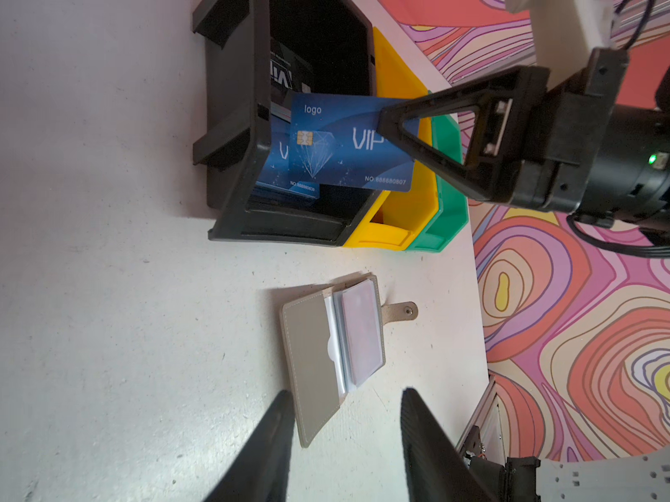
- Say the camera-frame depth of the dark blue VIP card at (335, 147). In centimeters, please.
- approximately 18.6 centimeters
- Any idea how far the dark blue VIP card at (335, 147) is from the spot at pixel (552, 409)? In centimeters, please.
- approximately 81.4 centimeters
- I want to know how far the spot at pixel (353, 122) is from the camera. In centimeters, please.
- approximately 18.2 centimeters
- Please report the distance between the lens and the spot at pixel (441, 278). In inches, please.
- approximately 20.4 inches
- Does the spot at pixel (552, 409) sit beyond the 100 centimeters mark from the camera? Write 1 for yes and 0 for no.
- 0
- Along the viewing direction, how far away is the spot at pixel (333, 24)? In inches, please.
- approximately 9.1 inches
